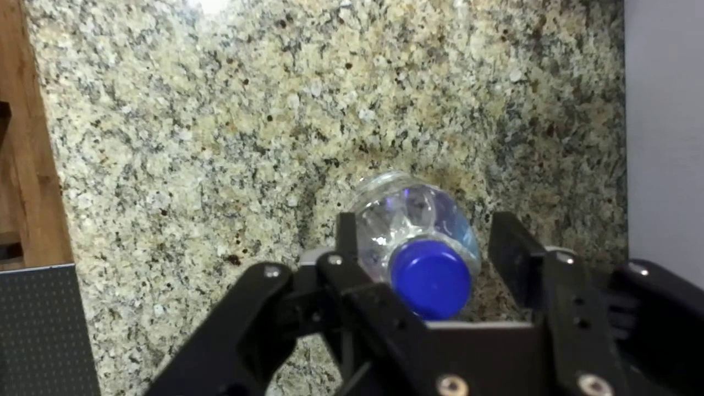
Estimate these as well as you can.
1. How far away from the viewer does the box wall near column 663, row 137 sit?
28.6 centimeters
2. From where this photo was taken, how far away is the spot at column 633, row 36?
30.8 centimeters
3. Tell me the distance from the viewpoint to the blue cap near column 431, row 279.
15.1 centimeters
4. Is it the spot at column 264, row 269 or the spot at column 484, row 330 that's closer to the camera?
The spot at column 484, row 330
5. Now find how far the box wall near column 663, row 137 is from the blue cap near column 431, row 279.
24.5 centimeters
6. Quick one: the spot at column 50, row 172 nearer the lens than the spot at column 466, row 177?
No
